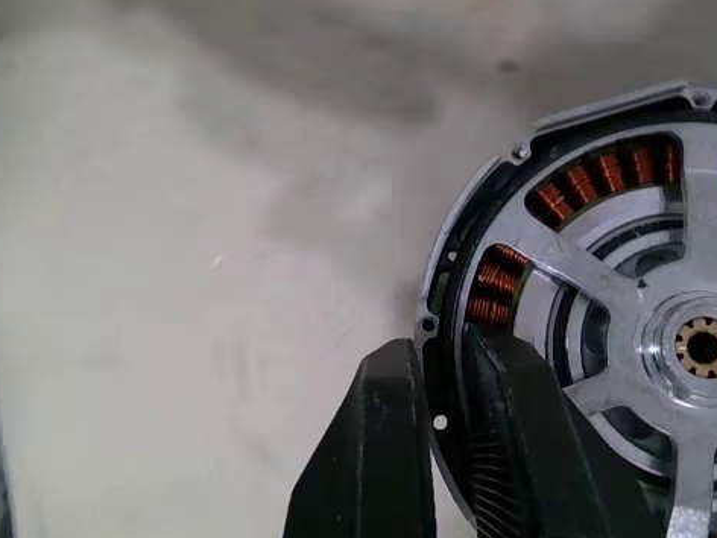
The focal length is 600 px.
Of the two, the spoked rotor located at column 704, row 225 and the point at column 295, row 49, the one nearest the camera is the spoked rotor located at column 704, row 225.
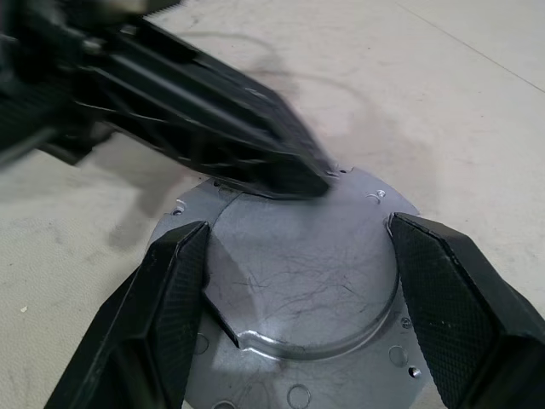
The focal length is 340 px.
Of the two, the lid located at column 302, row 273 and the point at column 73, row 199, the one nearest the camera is the lid located at column 302, row 273.
